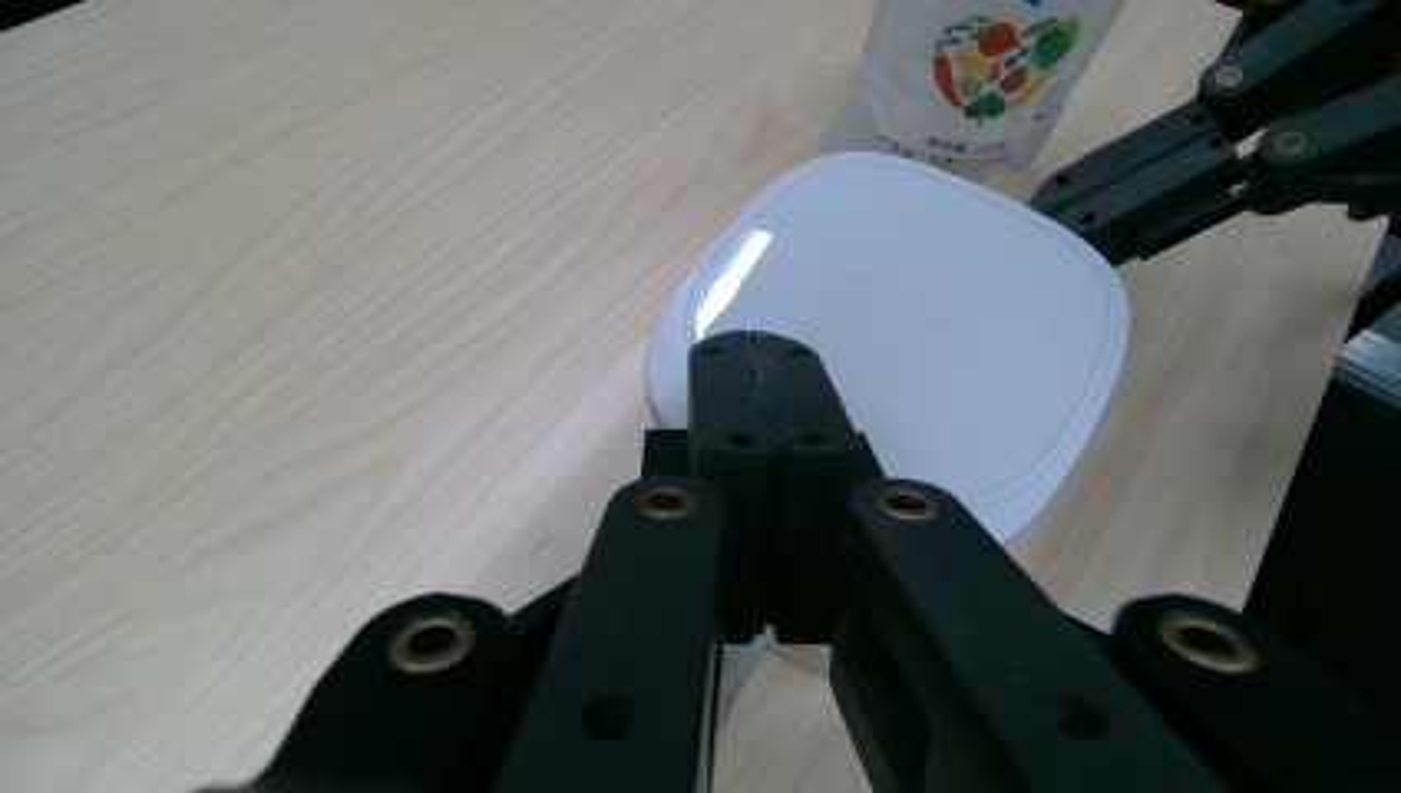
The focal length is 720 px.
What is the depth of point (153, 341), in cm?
26.3
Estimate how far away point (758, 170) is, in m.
0.33
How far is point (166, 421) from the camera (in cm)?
24.5
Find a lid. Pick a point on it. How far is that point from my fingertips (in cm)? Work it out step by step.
Where the fingertips would meet: pixel (764, 409), depth ≈ 11.2 cm
Lid: pixel (956, 305), depth ≈ 12.1 cm
Ahead = object depth − fingertip depth = 12.1 − 11.2 = 0.9 cm
Right of the fingertips ≈ 3.3 cm
Down from the fingertips ≈ -1.7 cm
Straight-line distance = √(ahead² + right² + down²) = √(0.9² + 3.3² + (-1.7)²) = 3.8 cm
